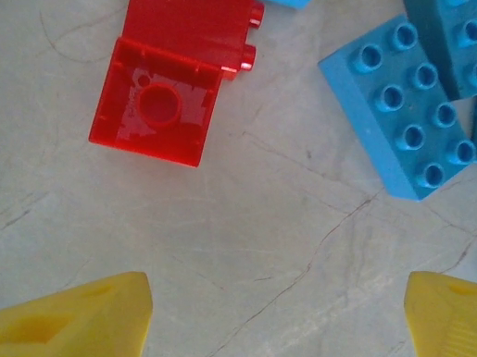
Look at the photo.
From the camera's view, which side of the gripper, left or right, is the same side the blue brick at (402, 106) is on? right
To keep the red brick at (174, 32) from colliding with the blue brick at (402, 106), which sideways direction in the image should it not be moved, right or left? right
